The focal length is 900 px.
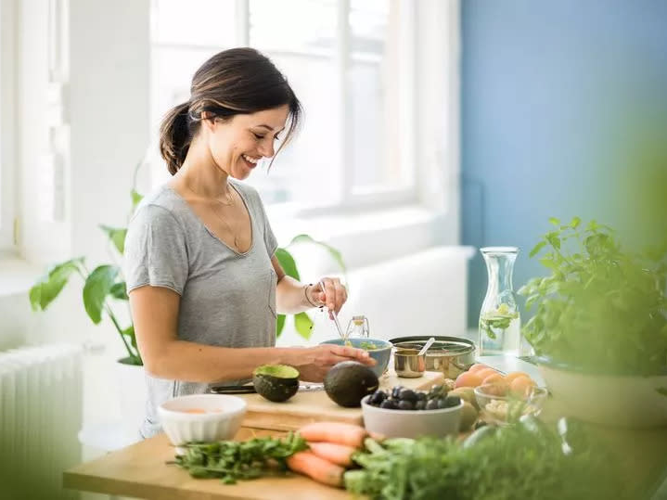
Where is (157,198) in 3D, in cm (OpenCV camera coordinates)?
(-35, -10, 178)

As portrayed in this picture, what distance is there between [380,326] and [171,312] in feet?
8.40

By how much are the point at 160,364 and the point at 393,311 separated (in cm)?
273

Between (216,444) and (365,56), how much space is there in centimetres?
396

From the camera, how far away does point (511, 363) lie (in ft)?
6.19

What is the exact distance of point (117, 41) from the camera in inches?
112

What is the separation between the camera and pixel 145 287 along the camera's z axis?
5.46 ft

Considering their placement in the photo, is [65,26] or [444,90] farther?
[444,90]

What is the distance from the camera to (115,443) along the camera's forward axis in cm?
235

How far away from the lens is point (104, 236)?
9.29 feet

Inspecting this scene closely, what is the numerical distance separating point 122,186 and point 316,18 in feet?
5.93

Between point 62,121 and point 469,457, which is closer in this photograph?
point 469,457

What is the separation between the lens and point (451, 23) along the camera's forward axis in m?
5.36

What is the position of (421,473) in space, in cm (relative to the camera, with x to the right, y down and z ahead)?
(9, 24, 96)

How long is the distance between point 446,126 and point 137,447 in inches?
166

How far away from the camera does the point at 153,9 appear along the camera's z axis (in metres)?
3.36

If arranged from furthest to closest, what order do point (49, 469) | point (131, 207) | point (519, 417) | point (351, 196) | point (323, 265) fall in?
point (351, 196) > point (323, 265) > point (131, 207) > point (49, 469) > point (519, 417)

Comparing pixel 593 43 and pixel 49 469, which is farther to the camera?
pixel 593 43

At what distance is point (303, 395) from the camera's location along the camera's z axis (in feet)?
5.10

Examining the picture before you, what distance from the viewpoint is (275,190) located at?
4233 millimetres

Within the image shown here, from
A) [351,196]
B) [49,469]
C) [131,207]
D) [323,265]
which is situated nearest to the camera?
[49,469]

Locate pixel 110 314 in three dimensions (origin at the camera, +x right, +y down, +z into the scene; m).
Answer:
(-0.62, 0.18, 2.47)

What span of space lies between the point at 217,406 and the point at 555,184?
13.9ft
